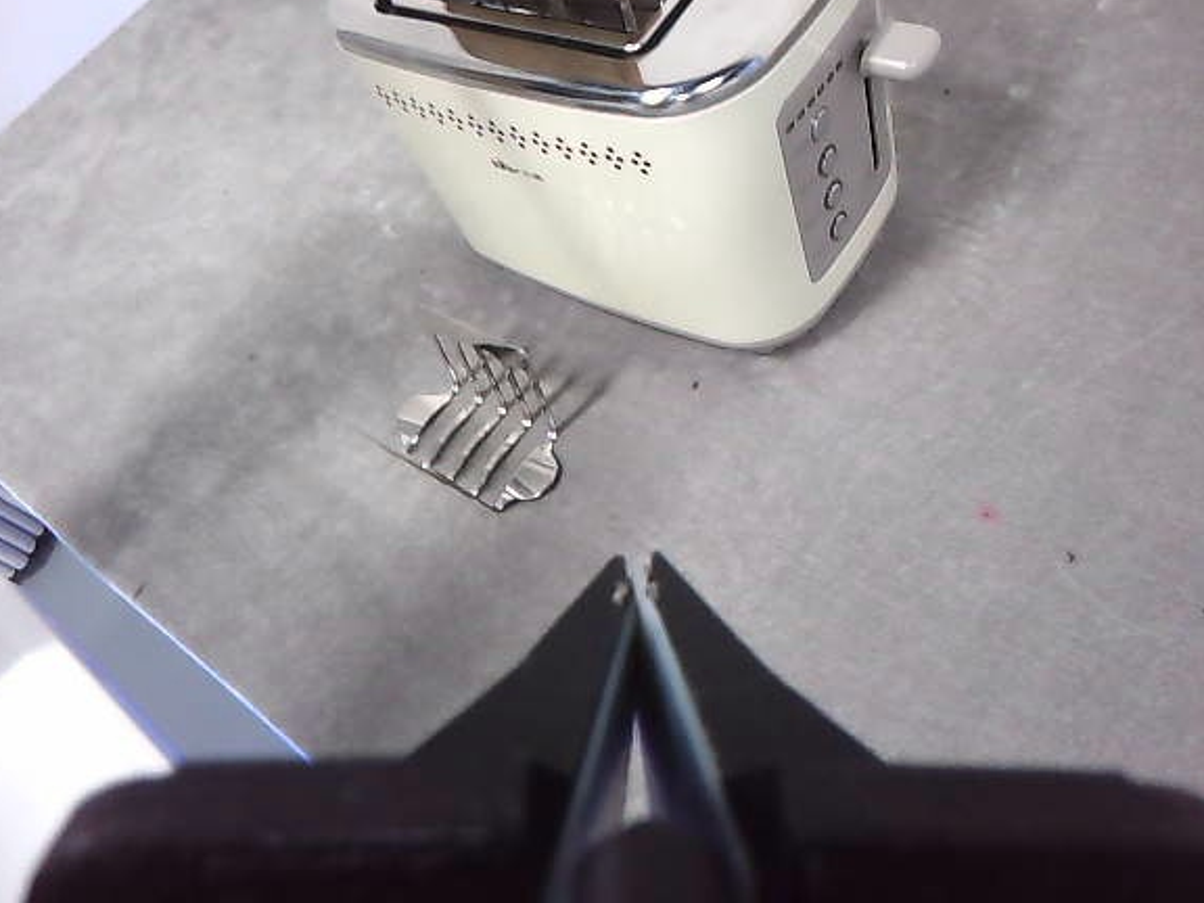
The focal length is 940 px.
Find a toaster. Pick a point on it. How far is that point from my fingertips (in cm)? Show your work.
Where the fingertips would meet: pixel (645, 624), depth ~ 12.3 cm
Toaster: pixel (646, 120), depth ~ 35.7 cm
Ahead = object depth - fingertip depth = 35.7 - 12.3 = 23.4 cm
Right of the fingertips ~ 0.3 cm
Down from the fingertips ~ -13.5 cm
Total distance = sqrt(ahead**2 + right**2 + down**2) = sqrt(23.4**2 + 0.3**2 + (-13.5)**2) = 27.0 cm
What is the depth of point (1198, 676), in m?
0.35
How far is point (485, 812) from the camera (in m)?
0.05
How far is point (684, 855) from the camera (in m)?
0.07
